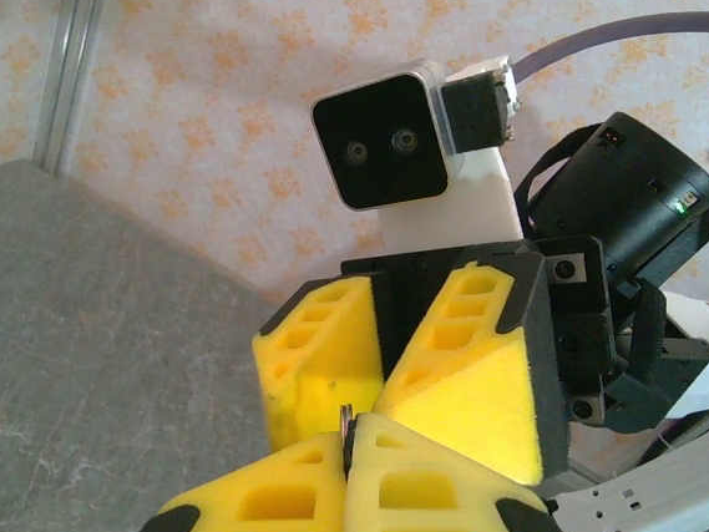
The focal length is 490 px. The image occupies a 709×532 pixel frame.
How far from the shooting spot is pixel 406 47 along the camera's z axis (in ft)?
1.94

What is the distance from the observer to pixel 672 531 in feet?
1.27

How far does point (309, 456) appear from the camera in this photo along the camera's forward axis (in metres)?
0.08

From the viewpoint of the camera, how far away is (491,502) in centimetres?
6.4

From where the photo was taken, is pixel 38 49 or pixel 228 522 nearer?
pixel 228 522

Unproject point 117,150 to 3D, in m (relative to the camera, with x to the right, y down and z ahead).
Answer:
(-0.358, -0.175, 0.727)

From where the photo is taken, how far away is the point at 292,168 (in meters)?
0.69

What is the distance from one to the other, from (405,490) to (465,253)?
0.10 meters

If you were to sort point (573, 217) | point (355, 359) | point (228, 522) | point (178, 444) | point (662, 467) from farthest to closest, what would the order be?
point (178, 444)
point (662, 467)
point (573, 217)
point (355, 359)
point (228, 522)

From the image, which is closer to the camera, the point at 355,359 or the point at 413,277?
the point at 355,359

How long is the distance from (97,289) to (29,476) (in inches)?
9.56

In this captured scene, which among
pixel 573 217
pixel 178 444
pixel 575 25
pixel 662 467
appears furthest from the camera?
pixel 575 25

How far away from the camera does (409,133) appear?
161mm

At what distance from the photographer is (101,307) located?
0.57 meters

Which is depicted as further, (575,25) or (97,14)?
(97,14)

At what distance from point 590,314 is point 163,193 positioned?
702 mm

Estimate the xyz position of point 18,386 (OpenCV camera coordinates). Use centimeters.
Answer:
(-31.4, 11.3, 44.6)

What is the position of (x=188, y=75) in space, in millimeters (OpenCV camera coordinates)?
(-225, -259, 656)

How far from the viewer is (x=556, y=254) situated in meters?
0.17

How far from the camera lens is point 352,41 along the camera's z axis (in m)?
0.60

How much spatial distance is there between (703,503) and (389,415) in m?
0.41

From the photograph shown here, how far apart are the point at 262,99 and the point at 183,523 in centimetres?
65.2

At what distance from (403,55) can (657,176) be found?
45.7cm
